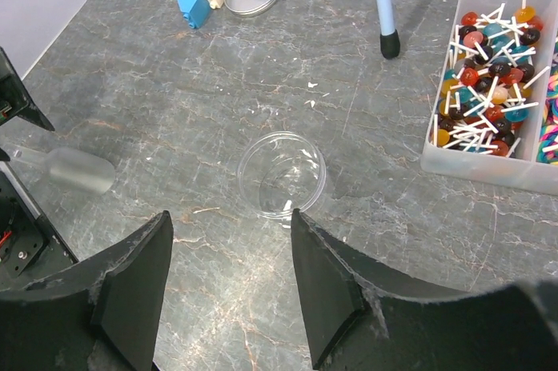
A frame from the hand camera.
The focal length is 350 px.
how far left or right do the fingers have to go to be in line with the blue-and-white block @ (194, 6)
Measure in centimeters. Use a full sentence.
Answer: The left/right displacement of the blue-and-white block @ (194, 6) relative to the tool tip is 5.4 centimeters to the left.
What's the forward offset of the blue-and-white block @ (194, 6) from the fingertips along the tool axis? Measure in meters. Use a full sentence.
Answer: Projected onto the approach axis, the distance from the fingertips to the blue-and-white block @ (194, 6) comes to 0.414 meters.
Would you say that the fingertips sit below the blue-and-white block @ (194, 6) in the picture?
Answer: Yep.
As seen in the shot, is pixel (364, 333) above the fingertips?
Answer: Nope.
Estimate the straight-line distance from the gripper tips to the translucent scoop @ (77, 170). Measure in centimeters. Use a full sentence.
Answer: The straight-line distance between the gripper tips and the translucent scoop @ (77, 170) is 42.2 centimeters.
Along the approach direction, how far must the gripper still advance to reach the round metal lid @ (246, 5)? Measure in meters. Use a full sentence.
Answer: The axial distance from the jaws to the round metal lid @ (246, 5) is 0.410 meters.
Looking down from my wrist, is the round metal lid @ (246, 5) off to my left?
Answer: nope
